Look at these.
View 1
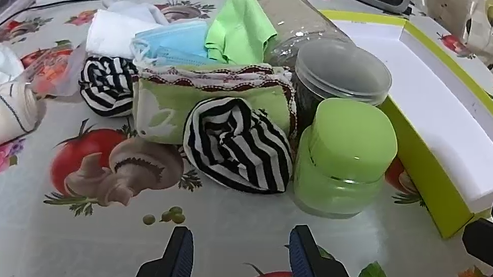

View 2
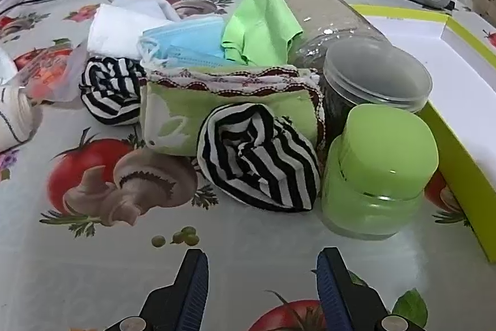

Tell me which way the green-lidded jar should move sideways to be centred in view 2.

left

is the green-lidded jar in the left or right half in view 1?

right

